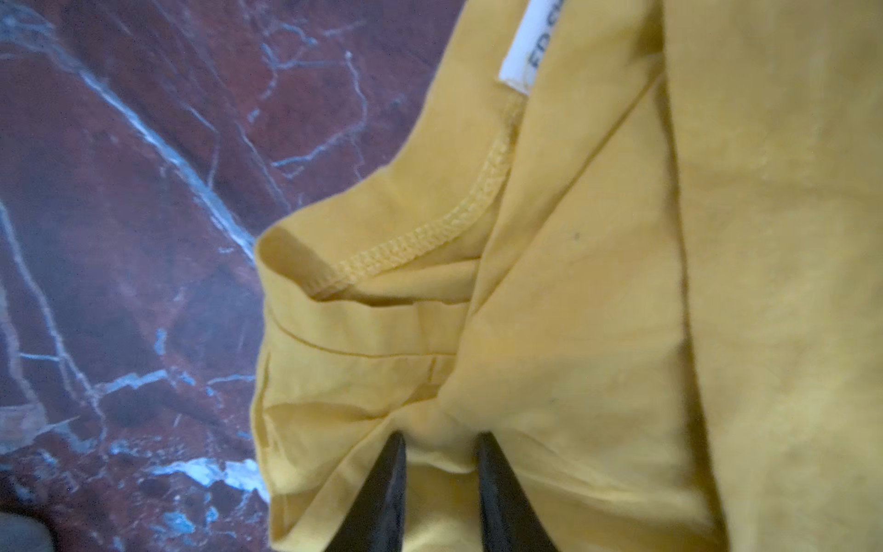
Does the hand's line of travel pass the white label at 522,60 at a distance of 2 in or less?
No
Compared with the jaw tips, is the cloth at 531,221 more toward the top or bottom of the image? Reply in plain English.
The cloth at 531,221 is closer to the top edge than the jaw tips.
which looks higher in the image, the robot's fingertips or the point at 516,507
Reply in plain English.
In the image, the robot's fingertips appear higher than the point at 516,507.
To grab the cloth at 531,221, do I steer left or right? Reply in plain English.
For alignment with the cloth at 531,221, the direction of travel is right.
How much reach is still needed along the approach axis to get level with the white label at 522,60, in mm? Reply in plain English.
Along where the gripper points, the separation between its tips and the white label at 522,60 is 27 mm.
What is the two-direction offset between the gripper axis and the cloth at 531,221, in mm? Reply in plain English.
To center the cloth at 531,221 on the tool axis, the gripper moves 25 mm right and 64 mm up.
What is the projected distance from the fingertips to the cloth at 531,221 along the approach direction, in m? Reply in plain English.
In the gripper's forward direction, the gap from the tips to the cloth at 531,221 measures 0.015 m.
